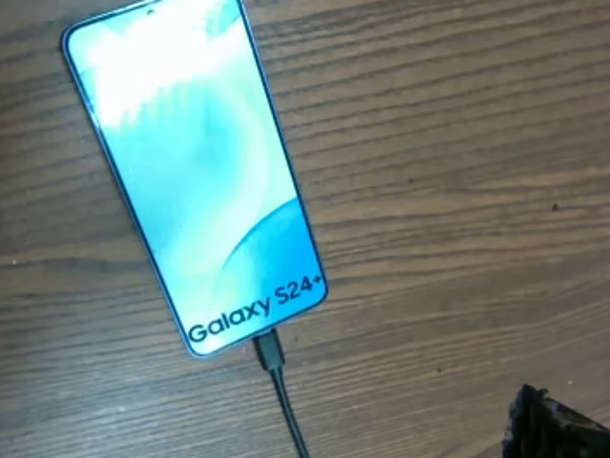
Which of these is closer to the viewer: pixel [161, 114] or pixel [538, 109]?
pixel [161, 114]
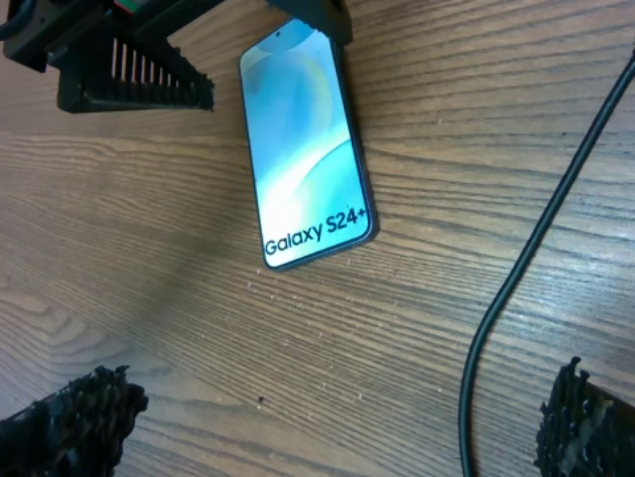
Which of these is closer to the viewer: pixel [467, 427] or pixel [42, 414]?
pixel [42, 414]
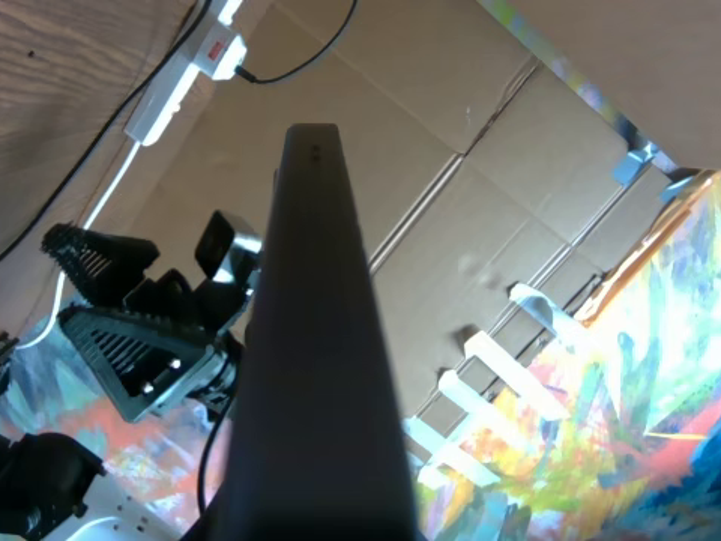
Which of these is closer to the viewer: pixel [657, 295] or pixel [588, 123]?
pixel [588, 123]
